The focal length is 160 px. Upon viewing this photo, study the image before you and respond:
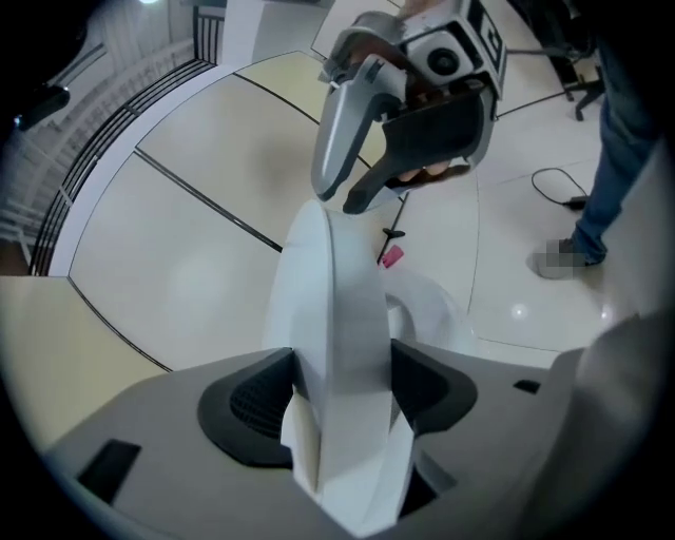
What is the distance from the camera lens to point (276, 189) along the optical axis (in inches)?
31.16

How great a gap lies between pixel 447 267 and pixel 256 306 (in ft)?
3.126

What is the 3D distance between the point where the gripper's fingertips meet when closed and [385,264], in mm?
999

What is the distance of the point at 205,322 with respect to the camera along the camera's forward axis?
620 millimetres

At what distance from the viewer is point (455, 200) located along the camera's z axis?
2.591ft

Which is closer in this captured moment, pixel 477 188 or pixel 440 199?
pixel 477 188

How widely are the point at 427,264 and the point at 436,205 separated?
1.468 feet

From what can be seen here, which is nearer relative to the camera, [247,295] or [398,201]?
[247,295]

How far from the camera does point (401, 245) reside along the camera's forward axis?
3.397ft

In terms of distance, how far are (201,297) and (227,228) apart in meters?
0.363

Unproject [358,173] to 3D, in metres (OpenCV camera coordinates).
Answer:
(0.127, -0.657, 1.036)

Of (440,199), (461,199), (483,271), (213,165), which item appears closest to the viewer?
(483,271)

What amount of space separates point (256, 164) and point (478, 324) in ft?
4.122

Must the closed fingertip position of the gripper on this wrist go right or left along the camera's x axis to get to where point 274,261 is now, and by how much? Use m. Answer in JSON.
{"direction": "left", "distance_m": 0.347}

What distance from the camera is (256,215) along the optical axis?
749 mm

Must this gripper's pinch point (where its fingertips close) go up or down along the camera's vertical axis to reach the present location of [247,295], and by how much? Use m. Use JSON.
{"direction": "down", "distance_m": 0.096}

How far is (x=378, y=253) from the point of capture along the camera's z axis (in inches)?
44.05

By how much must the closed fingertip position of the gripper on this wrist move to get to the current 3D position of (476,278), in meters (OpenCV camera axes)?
(0.537, -0.001, 0.414)

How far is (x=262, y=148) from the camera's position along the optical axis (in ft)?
2.420

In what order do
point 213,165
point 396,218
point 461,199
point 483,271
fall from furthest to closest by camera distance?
point 396,218, point 461,199, point 213,165, point 483,271

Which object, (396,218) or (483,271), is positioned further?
(396,218)

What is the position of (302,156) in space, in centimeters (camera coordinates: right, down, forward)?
(-23.1, -66.8, 84.9)

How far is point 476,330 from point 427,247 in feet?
1.688

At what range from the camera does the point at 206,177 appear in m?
0.614

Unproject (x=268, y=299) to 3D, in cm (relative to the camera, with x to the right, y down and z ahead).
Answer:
(-37.0, 17.1, 77.4)

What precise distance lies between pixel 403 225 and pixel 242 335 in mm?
1242

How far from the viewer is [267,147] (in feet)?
2.465
